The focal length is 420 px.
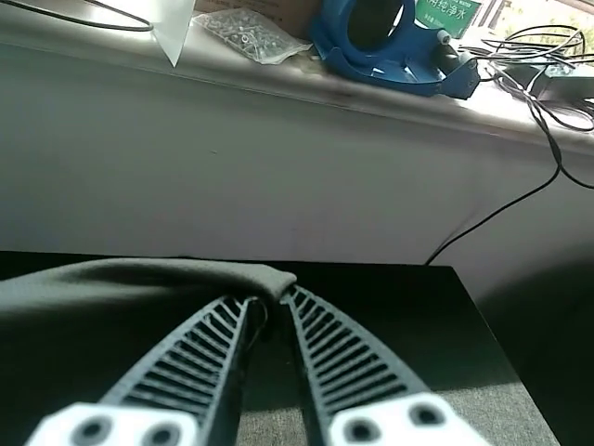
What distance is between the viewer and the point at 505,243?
0.571 meters

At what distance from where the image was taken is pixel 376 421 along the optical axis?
7.5cm

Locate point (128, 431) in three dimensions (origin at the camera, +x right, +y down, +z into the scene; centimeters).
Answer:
(-3.0, 3.5, 7.2)

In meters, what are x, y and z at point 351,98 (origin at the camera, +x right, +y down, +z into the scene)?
(0.038, -0.104, 0.349)

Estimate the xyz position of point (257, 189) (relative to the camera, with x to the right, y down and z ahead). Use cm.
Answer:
(-4.9, -3.5, 42.1)

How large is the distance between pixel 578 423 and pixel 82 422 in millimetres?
705

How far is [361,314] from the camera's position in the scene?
1.677ft

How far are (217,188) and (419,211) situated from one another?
0.234 meters

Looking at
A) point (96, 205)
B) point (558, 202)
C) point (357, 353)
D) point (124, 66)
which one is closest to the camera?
point (357, 353)

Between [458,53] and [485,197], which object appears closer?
[458,53]

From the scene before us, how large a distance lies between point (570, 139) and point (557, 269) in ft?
0.923

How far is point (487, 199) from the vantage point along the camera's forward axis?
19.43 inches

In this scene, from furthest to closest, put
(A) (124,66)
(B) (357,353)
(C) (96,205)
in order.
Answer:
1. (C) (96,205)
2. (A) (124,66)
3. (B) (357,353)

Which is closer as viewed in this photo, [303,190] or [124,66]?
[124,66]

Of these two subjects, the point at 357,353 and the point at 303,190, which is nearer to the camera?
the point at 357,353

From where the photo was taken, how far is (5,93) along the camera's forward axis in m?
0.313

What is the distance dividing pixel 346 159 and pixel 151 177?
0.185m

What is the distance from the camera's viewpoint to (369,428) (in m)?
0.075

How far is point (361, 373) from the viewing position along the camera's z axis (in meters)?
0.091

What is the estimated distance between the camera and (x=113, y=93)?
1.061 feet

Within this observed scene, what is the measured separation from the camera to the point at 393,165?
1.398 ft

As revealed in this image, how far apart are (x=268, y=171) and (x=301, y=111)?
7.4 cm

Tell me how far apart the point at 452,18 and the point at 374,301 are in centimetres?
32.5
